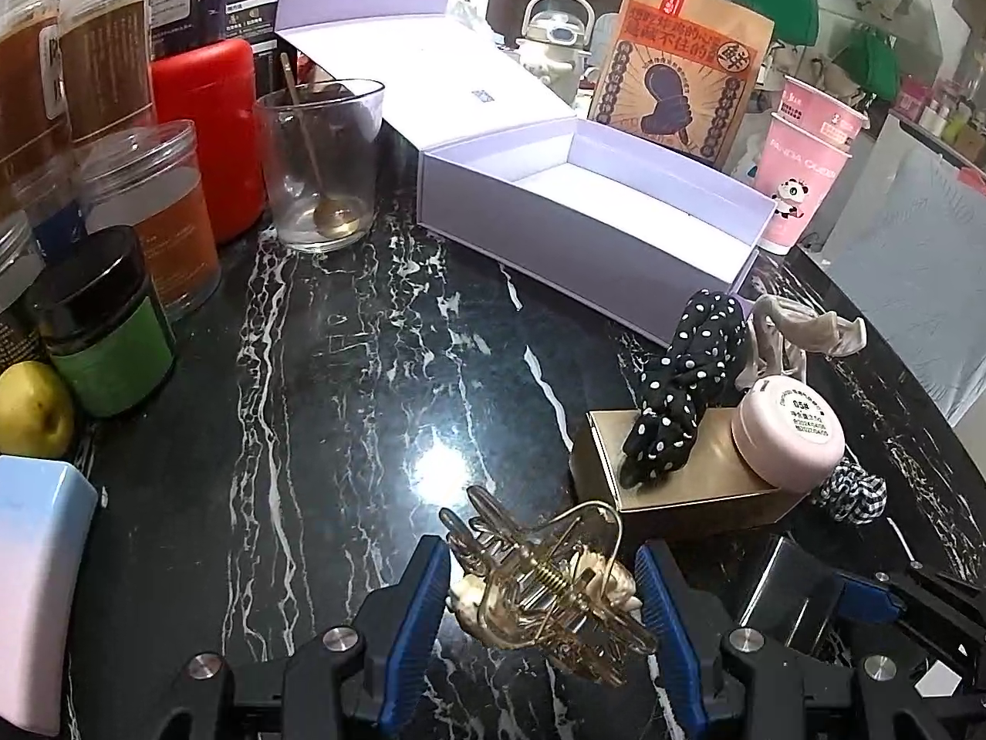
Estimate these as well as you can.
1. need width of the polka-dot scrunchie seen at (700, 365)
27mm
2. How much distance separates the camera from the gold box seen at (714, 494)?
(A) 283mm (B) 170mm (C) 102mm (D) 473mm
(B)
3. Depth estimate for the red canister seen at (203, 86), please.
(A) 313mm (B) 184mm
(B)
